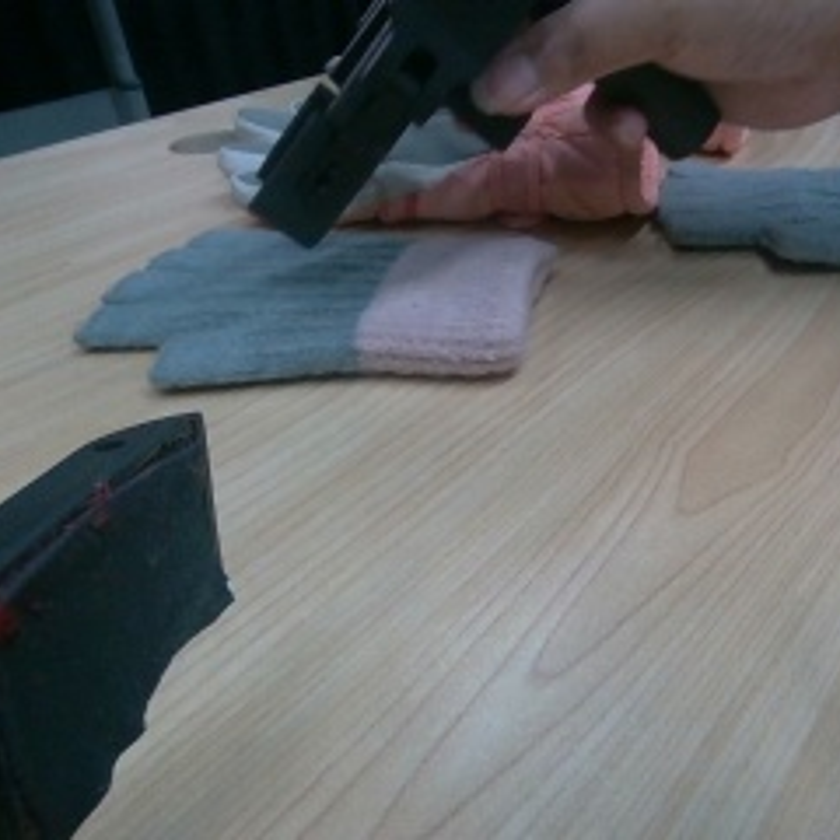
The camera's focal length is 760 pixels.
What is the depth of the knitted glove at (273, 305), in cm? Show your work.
True size ≈ 15.4 cm
Endpoints: (95, 312), (532, 296)
Size in pixels = √((532 − 95)² + (312 − 296)²) = 437 px
Distance = focal length × true size / size in pixels = 760 × 15.4 / 437 = 26.8 cm
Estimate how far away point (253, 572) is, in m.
0.173
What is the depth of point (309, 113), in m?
0.249
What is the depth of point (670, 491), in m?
0.190
